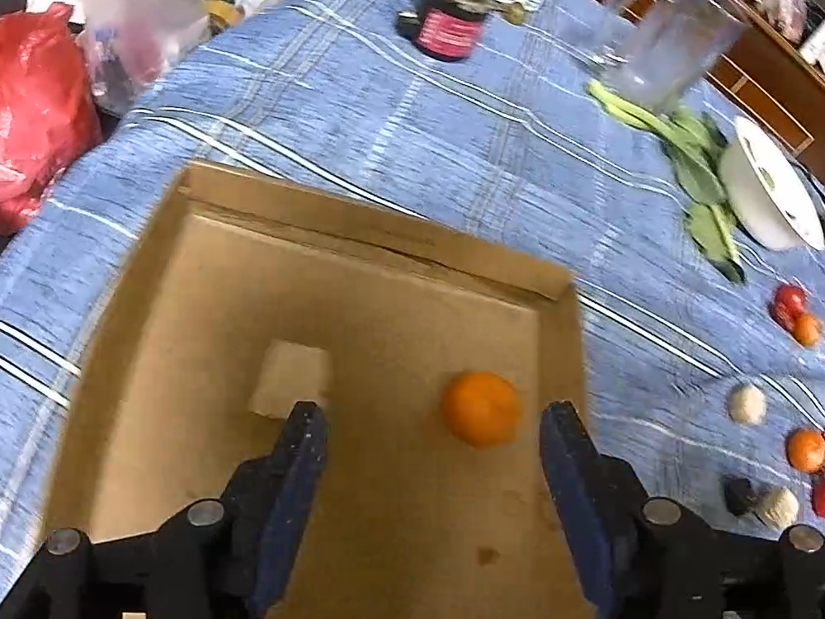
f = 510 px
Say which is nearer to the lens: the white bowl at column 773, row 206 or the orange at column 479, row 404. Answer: The orange.
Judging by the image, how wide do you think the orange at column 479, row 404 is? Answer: ~3.5 cm.
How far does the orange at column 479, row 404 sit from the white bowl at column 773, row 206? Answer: ~33.4 cm.
